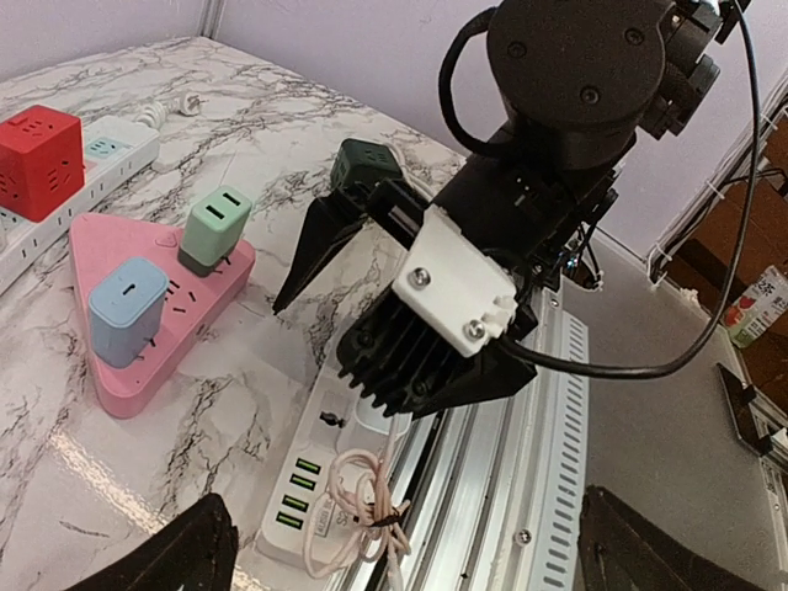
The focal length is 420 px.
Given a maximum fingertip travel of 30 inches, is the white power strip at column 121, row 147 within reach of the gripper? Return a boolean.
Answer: True
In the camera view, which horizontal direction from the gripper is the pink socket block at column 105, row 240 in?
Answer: Left
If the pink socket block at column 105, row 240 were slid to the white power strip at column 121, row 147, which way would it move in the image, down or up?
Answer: Up
